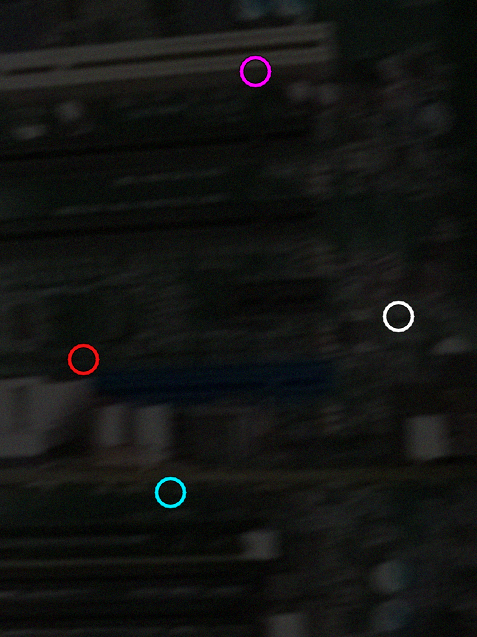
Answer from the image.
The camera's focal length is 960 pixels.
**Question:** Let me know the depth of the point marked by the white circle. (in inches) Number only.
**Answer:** 9.6

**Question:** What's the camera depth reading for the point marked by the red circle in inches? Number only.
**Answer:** 9.9

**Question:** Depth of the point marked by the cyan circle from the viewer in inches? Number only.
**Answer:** 9.8

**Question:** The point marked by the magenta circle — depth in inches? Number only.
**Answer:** 9.5

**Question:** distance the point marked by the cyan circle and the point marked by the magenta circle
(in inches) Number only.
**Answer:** 4.3

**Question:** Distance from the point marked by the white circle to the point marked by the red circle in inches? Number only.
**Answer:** 3.3

